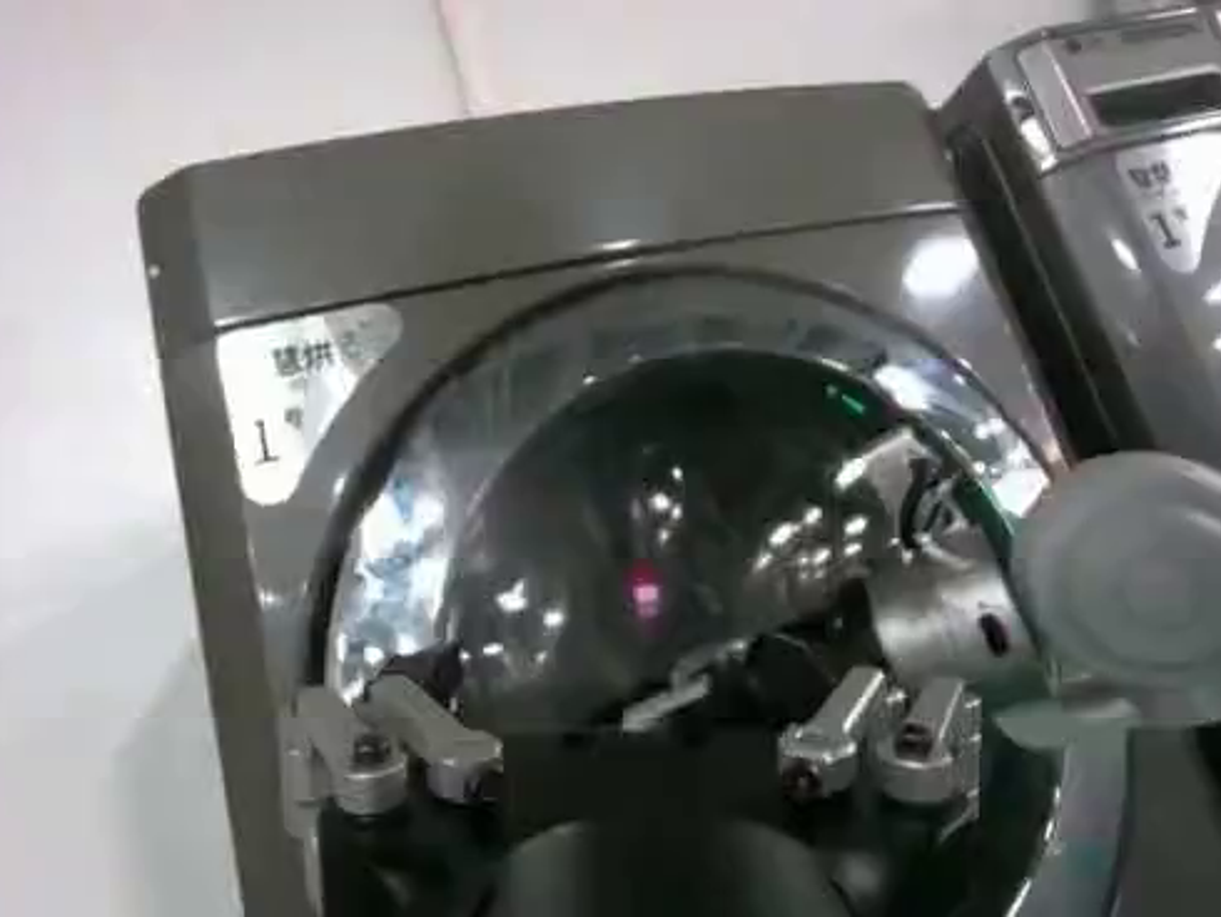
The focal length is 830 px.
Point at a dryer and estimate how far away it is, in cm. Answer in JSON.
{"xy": [559, 342], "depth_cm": 54.1}
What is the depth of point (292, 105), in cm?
125.5
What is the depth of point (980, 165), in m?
0.713
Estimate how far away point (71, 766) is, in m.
0.952
